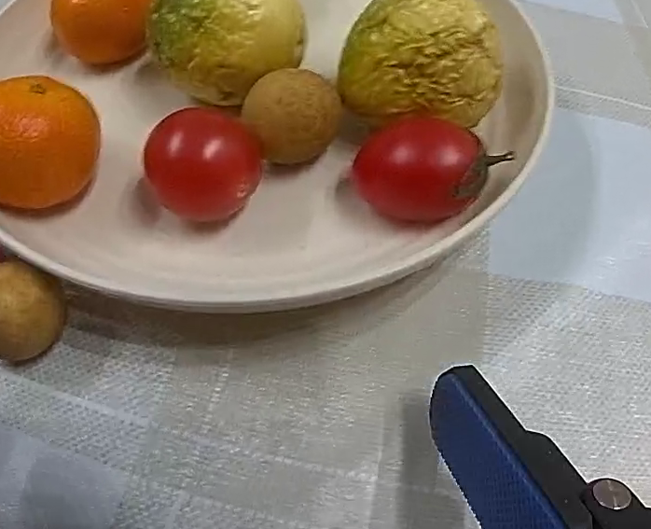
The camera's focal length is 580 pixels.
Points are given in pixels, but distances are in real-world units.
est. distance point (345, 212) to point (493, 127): 2.2 in
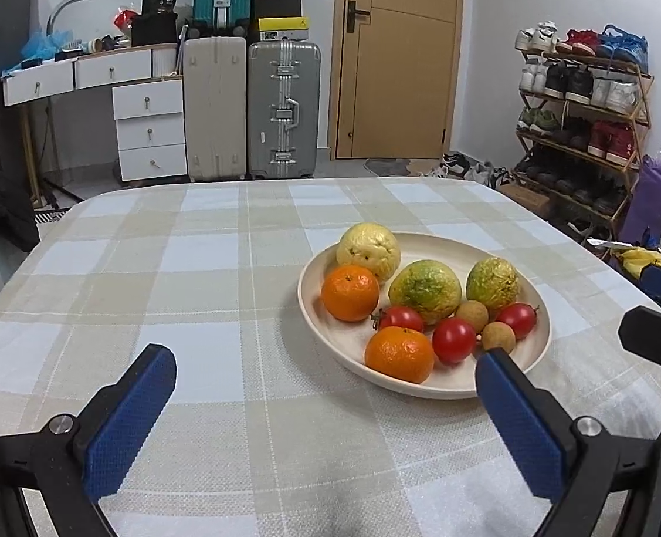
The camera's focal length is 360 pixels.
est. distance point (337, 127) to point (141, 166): 49.5 in
